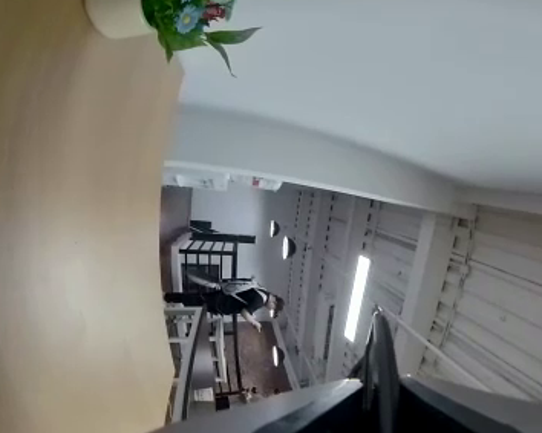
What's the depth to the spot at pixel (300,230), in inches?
Estimated at 211.6 in.
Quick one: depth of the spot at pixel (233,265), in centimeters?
362.0 cm, roughly.
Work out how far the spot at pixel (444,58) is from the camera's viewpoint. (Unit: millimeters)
Around 354 mm.
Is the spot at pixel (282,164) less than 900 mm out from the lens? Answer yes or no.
no
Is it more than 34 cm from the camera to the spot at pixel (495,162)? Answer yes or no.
yes
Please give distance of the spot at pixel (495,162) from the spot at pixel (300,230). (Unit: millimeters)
Best guess: 4705 mm.
